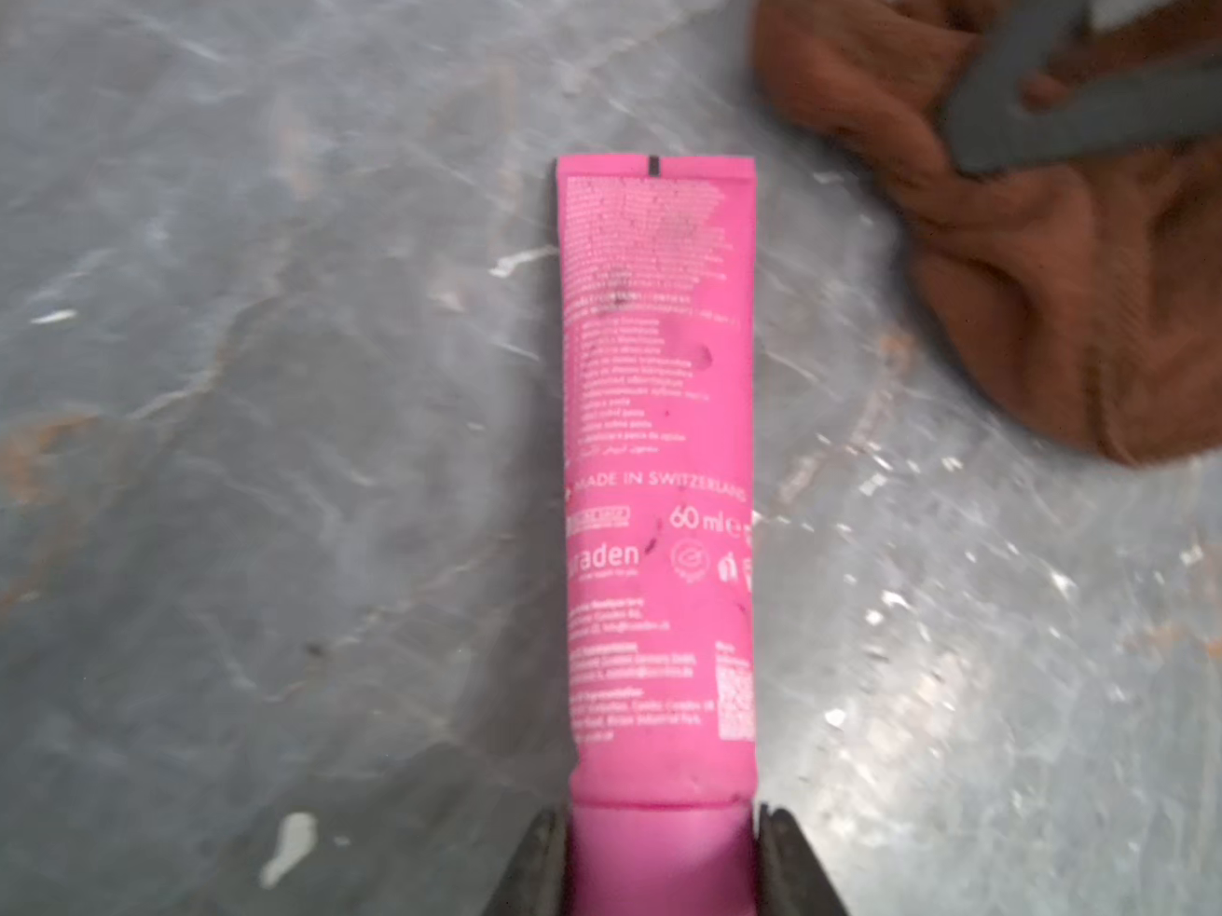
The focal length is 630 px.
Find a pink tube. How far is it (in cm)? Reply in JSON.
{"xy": [655, 459], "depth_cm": 10.4}
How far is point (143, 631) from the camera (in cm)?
11.3
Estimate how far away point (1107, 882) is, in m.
0.133
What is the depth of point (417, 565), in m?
0.123
